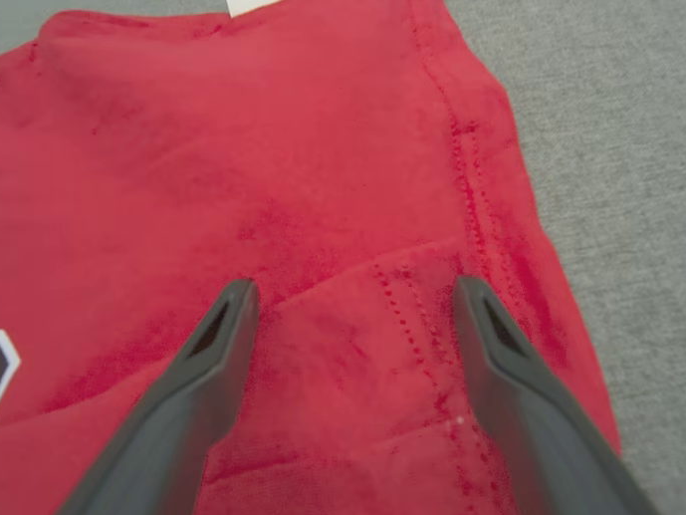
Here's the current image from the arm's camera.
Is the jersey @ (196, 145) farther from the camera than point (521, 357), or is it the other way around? jersey @ (196, 145)
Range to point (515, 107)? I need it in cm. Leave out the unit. 14.8
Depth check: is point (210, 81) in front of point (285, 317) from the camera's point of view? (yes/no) No.
